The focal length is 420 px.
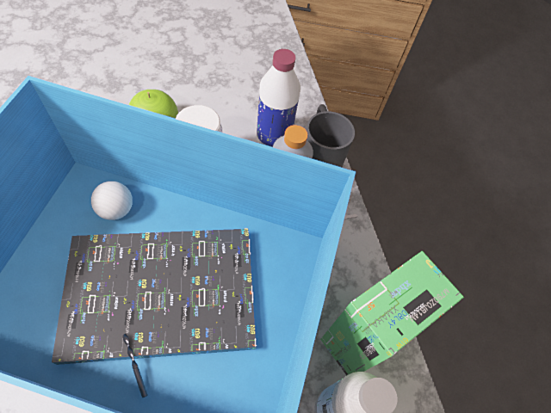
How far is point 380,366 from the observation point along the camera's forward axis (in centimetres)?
53.0

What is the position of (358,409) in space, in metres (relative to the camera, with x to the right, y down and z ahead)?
(0.073, 0.179, 0.370)

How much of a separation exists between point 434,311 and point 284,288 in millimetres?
216

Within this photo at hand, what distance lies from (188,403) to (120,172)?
1.105ft

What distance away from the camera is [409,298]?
40.8 cm

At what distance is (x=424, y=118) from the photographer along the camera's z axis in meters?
1.873

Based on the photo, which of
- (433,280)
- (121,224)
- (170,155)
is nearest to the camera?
(433,280)

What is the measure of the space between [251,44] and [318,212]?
42.1 centimetres

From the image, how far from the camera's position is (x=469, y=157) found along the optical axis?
1785 mm

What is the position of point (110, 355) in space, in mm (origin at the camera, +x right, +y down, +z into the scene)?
(-193, 175, 491)

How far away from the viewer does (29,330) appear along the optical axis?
0.512m

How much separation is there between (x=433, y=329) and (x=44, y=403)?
4.032 feet

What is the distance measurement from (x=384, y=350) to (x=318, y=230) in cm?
23.1

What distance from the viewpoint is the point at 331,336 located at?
1.629 feet

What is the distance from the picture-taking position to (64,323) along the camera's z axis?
504 millimetres

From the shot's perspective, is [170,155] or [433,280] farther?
[170,155]

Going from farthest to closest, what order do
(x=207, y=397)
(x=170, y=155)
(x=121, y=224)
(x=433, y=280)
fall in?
(x=121, y=224), (x=170, y=155), (x=207, y=397), (x=433, y=280)

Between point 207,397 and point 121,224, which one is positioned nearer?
point 207,397

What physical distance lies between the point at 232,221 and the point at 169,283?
0.423 feet

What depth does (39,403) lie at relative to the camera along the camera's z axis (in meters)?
0.477

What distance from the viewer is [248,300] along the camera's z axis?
538 mm

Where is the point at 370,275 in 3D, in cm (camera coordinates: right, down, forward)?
(13.4, 9.8, 59.1)
